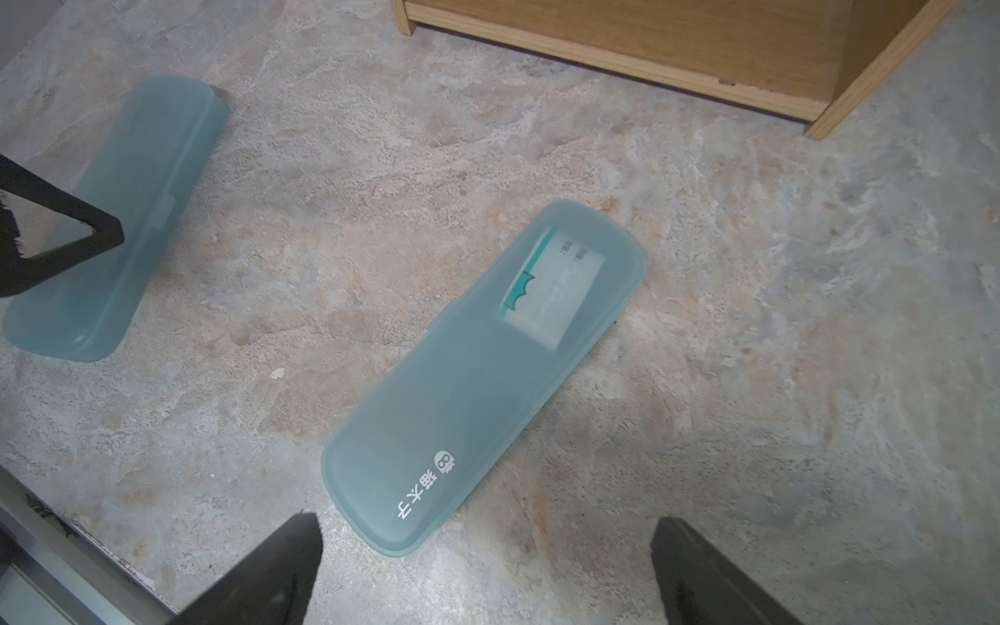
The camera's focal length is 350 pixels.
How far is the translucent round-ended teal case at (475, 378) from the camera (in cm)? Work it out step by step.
Actual span ≈ 22.3 cm
Edge pixels: (350, 524), (611, 222)
Span in pixels = √((611 - 350)² + (524 - 222)²) = 399 px
Depth = focal length · actual span / span in pixels = 350 · 22.3 / 399 = 19.6 cm
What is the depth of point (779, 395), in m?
0.20
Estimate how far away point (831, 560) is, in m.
0.17
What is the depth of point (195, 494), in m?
0.21
